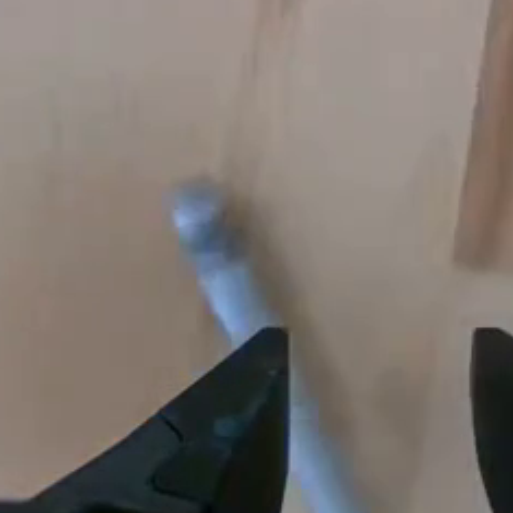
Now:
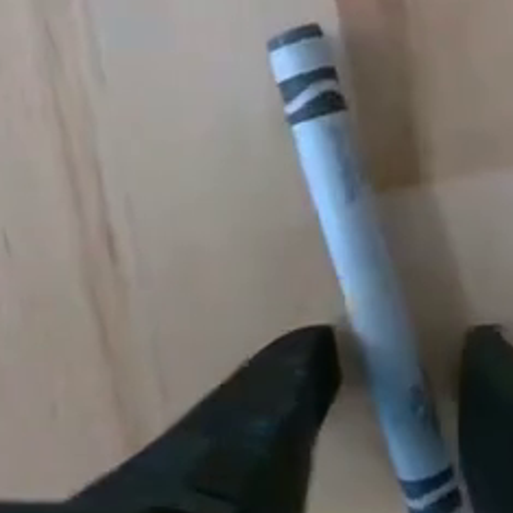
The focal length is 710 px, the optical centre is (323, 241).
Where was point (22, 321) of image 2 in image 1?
[127, 329]
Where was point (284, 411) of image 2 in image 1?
on the gripper
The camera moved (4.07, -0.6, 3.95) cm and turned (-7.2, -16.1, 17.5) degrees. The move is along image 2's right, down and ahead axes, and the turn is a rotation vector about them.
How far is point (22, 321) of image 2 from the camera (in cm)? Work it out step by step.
Same point in image 1: (127, 329)
Lens distortion: small
Without the rotation = (127, 329) rotated by (7.2, 16.1, -17.5) degrees = (350, 262)
Shift in x = 350 − 22 = 328 px
Pixels from centre = 350 − 323 = 27 px
Depth = (focal length × move right − pixels from centre × move ahead) ÷ shift = (710 × 4.07 − 27 × 3.95) ÷ 328 = (2889.7 − 106.65) ÷ 328 = 2783.05 ÷ 328 = 8.5 cm
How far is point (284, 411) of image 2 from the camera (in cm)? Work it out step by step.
Same point in image 1: it moves with the camera, so can't triangulate
Estimated depth ≈ 7.0 cm
